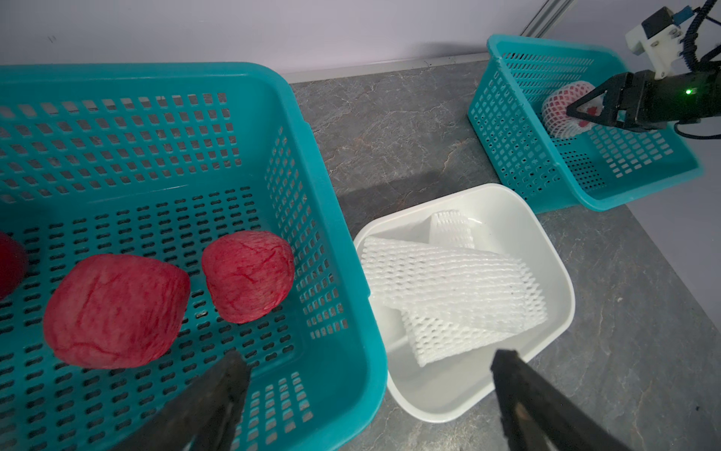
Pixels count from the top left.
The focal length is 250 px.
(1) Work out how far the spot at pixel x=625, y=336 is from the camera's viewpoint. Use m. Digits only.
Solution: 0.368
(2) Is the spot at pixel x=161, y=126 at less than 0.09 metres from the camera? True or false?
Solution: False
